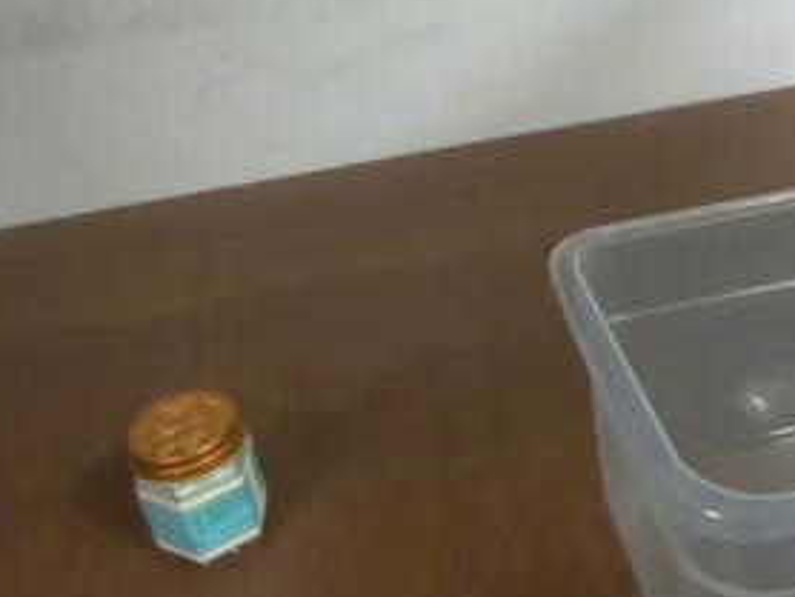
Query: Where would you grab the jar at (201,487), its left or right side, to pull it in toward the middle of the image?
Result: right
Query: Turned upside down by a half turn, would the image show the jar in its right half?
Result: yes
